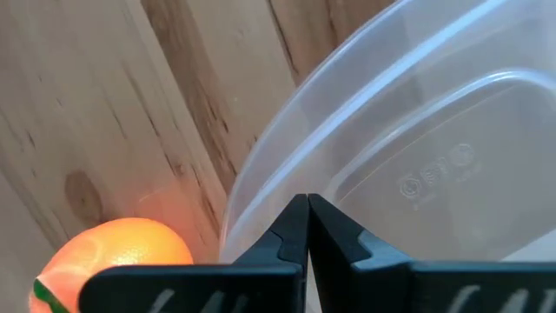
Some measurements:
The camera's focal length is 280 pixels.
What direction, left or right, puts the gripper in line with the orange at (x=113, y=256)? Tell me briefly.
Left, as far as I can tell.
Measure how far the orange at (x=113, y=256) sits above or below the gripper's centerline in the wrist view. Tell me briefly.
Moving 8 mm down aligns it.
